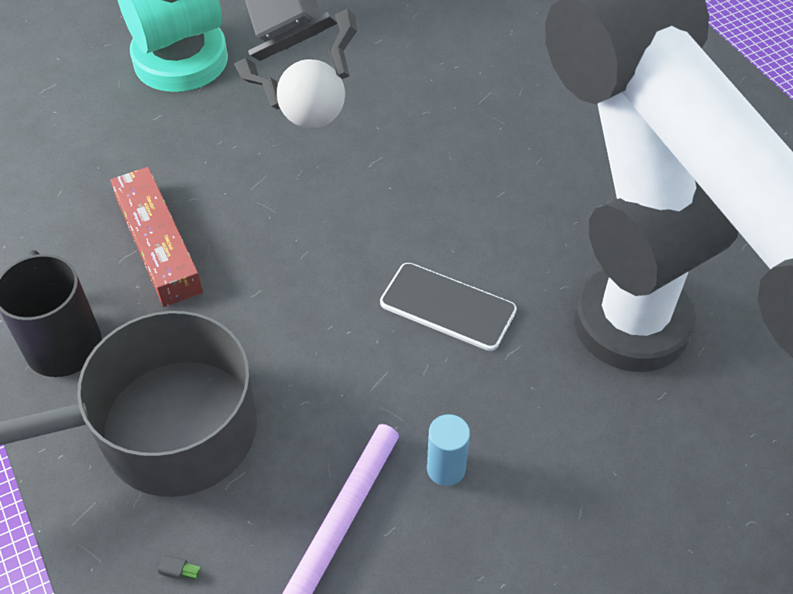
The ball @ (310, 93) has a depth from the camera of ninety-six centimetres.
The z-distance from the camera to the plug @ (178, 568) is ninety-eight centimetres.
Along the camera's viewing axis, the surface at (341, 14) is ninety-eight centimetres out.
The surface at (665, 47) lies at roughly eighty-nine centimetres from the camera.
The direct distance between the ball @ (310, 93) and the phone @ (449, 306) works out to thirty-three centimetres.
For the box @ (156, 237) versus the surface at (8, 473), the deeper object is the surface at (8, 473).
